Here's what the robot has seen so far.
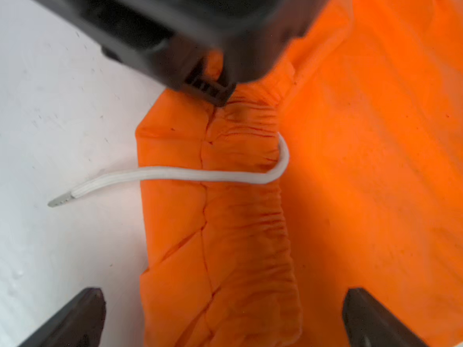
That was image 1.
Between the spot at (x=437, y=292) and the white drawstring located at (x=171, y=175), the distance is 22.9 centimeters.
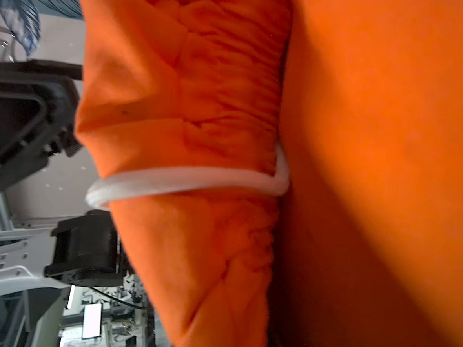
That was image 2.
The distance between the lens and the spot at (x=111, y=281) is 35.5 centimeters.
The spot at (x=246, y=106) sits 8.1 centimeters from the camera.
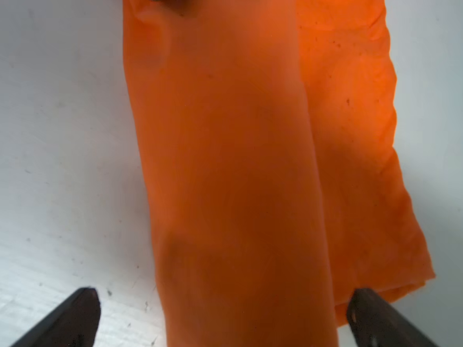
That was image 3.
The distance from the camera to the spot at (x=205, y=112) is 12.9 centimeters.
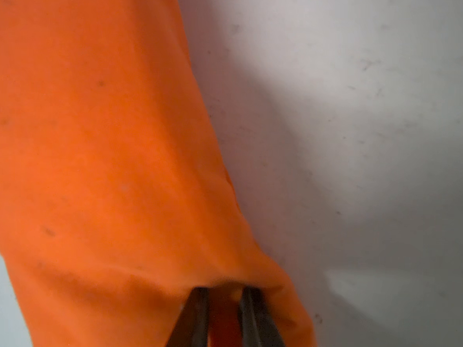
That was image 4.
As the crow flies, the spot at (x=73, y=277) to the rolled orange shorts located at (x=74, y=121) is 5.8 centimeters.
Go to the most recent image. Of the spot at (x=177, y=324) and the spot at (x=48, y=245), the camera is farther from the spot at (x=48, y=245).
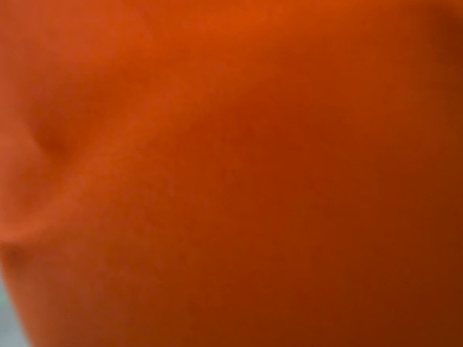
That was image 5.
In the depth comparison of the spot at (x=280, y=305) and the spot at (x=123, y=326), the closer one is the spot at (x=280, y=305).
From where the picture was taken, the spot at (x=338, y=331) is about 10.3 centimeters away.
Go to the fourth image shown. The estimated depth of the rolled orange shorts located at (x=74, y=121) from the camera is 7.8 centimeters.
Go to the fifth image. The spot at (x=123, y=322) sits 15.2 centimeters from the camera.
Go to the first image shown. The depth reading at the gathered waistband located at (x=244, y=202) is 14.5 centimeters.
